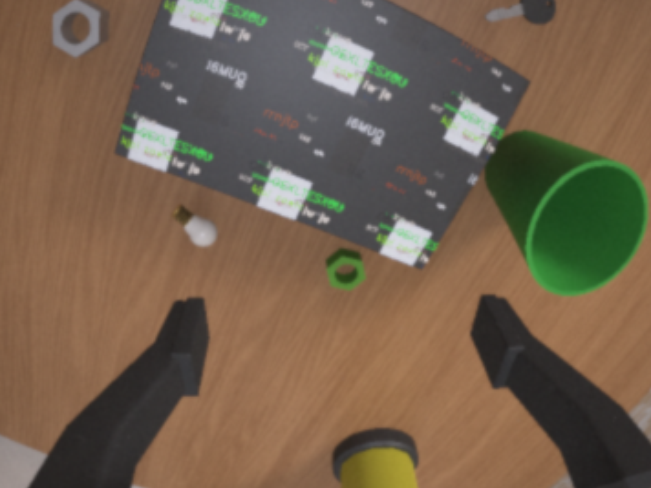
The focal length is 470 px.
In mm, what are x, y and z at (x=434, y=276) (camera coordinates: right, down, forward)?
(83, 25, 352)

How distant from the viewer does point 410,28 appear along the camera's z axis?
0.193 metres

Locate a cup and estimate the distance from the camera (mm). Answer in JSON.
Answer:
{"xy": [575, 216], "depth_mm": 285}

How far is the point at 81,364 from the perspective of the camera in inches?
14.96

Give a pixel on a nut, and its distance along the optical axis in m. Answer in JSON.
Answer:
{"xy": [350, 276], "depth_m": 0.341}

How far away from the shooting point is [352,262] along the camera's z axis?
1.069 ft

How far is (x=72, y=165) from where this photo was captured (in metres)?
0.291

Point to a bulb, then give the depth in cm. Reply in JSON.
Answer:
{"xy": [196, 225], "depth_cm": 30.3}

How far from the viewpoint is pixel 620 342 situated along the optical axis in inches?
15.96

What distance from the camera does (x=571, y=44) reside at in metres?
0.270

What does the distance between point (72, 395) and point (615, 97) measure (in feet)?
1.777

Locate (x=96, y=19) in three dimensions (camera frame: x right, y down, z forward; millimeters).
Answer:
(-133, -135, 232)

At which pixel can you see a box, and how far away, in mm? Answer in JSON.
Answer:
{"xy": [313, 99], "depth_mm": 207}

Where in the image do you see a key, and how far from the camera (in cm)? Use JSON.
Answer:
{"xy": [529, 6], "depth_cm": 25.5}

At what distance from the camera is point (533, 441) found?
0.471 meters

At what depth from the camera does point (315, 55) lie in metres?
0.197
